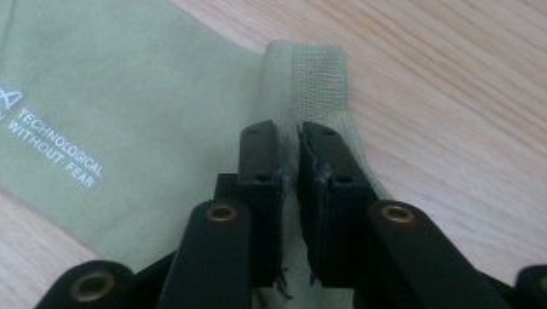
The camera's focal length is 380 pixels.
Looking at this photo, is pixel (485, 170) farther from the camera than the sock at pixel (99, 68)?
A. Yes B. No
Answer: A
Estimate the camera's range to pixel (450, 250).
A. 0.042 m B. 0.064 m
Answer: B
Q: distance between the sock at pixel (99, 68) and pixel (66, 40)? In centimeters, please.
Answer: 1.2 cm
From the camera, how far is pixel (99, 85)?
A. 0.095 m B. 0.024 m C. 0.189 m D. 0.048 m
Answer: A
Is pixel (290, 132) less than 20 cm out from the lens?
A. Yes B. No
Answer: A
